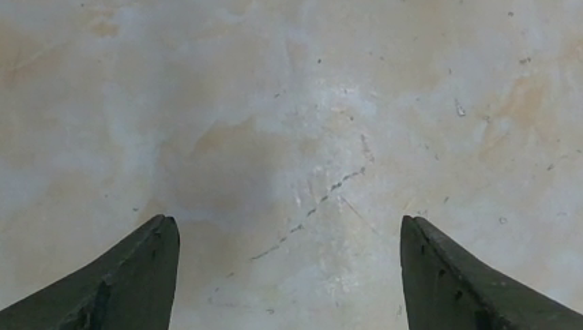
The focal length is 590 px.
Prompt: Is point (575, 220) nearer the camera than point (313, 40), or is it the reverse? Use a full sentence.
Response: Of point (575, 220) and point (313, 40), the shallower in depth is point (313, 40).

Prompt: More than 4 in between the camera and point (425, 161)? (yes/no)
Response: Yes

Prompt: Tell me the distance from the camera to point (279, 2). Tell me briefly.
Response: The depth of point (279, 2) is 7.4 in.

